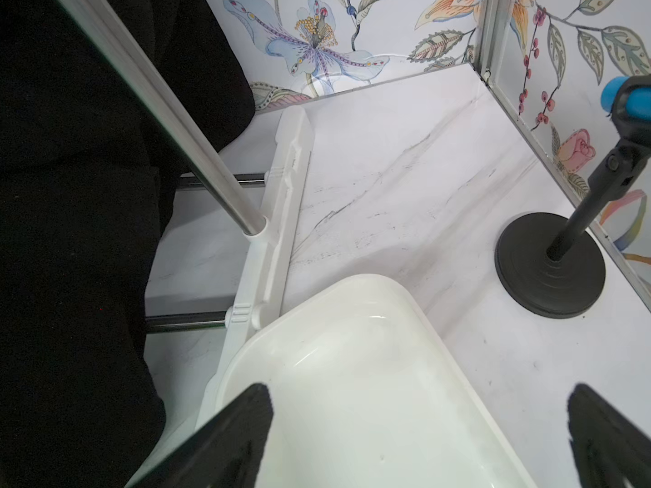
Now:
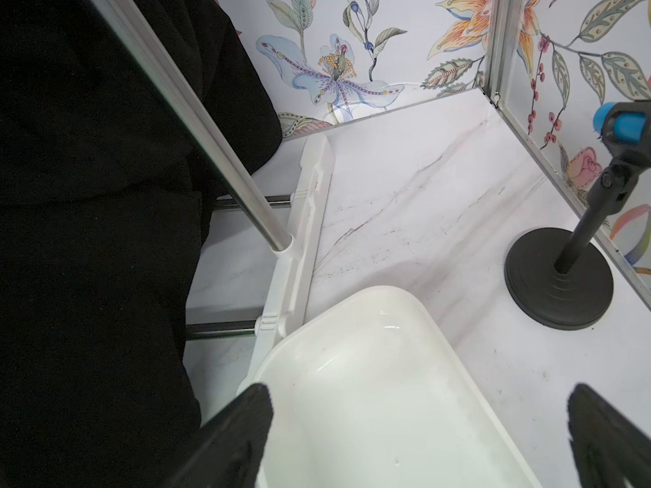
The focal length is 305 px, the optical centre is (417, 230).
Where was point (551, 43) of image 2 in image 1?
[548, 16]
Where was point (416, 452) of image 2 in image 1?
[402, 448]
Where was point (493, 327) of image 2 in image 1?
[483, 316]
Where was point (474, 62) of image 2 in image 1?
[464, 35]
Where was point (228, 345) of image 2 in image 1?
[195, 338]
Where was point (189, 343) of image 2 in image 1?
[150, 337]
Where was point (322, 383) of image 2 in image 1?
[301, 377]
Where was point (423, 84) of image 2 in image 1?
[410, 57]
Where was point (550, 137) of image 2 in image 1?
[542, 118]
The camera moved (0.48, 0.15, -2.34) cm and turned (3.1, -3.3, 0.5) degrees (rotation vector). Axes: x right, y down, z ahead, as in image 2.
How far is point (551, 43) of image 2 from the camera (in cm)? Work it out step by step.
Match in image 1: (548, 16)
Lens distortion: small, but non-square pixels can throw off triangulation
Estimated depth ≈ 43.9 cm
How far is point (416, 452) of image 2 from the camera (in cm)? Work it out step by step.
Match in image 1: (402, 448)
Lens distortion: small, but non-square pixels can throw off triangulation
Estimated depth ≈ 26.8 cm
